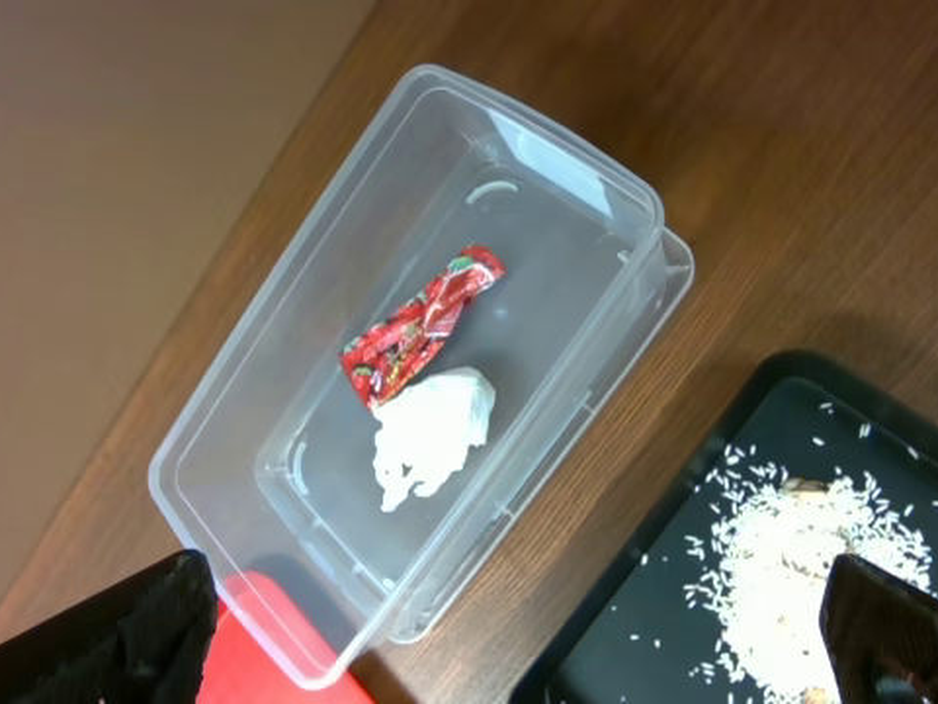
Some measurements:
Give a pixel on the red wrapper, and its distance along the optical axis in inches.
column 417, row 325, 17 in
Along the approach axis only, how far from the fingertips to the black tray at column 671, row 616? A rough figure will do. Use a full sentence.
Measured along the approach axis, the fingertips are short of the black tray at column 671, row 616 by 8 in.
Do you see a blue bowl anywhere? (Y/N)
N.
